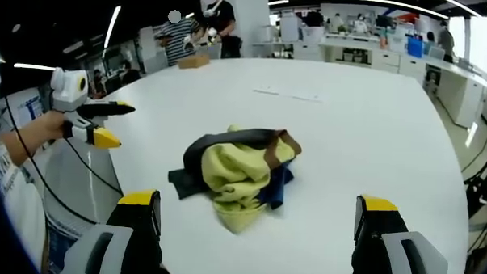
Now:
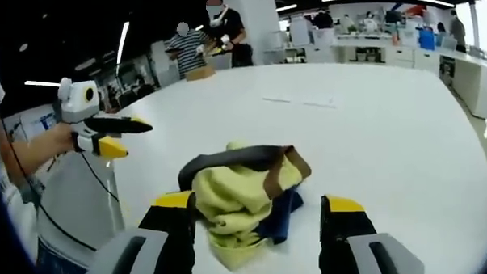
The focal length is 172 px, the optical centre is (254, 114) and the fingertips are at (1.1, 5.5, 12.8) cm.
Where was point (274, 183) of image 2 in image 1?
[272, 157]
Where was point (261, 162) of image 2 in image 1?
[259, 142]
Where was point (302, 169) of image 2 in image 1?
[294, 147]
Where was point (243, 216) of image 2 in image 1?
[247, 184]
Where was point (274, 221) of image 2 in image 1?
[271, 189]
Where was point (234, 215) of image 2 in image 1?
[239, 183]
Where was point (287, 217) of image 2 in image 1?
[281, 188]
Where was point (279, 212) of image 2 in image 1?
[275, 182]
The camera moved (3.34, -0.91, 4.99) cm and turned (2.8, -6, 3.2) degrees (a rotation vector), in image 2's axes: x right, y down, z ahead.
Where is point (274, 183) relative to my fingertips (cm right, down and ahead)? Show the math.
Match in image 1: (272, 157)
Lens distortion: small
Without the rotation = (272, 157) rotated by (-2.8, 6, -3.2) degrees = (294, 165)
Disparity in x = 294 - 274 = 20 px
Pixels from centre = 294 - 254 = 40 px
Depth = (focal length * move right - pixels from centre * move ahead) / disparity = (172 * 3.34 - 40 * 4.99) / 20 = (574.48 - 199.6) / 20 = 374.88 / 20 = 18.7 cm
Right of the camera: about 2.3 cm
Down from the camera: about 8.0 cm
From the fingertips = (right, down, depth) - fingertips = (2.3, 8.0, 18.7) - (1.1, 5.5, 12.8) = (1.2, 2.5, 5.9) cm
Between the fingers? no
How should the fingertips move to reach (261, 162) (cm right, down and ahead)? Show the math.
Match in image 1: (259, 142)
Lens distortion: small
Without the rotation = (259, 142) rotated by (-2.8, 6, -3.2) degrees = (279, 150)
Disparity in x = 279 - 261 = 18 px
Pixels from centre = 279 - 254 = 25 px
Depth = (focal length * move right - pixels from centre * move ahead) / disparity = (172 * 3.34 - 25 * 4.99) / 18 = (574.48 - 124.75) / 18 = 449.73 / 18 = 25.0 cm
Right of the camera: about 1.0 cm
Down from the camera: about 7.2 cm
From the fingertips = (right, down, depth) - fingertips = (1.0, 7.2, 25.0) - (1.1, 5.5, 12.8) = (-0.1, 1.7, 12.2) cm
Between the fingers? no
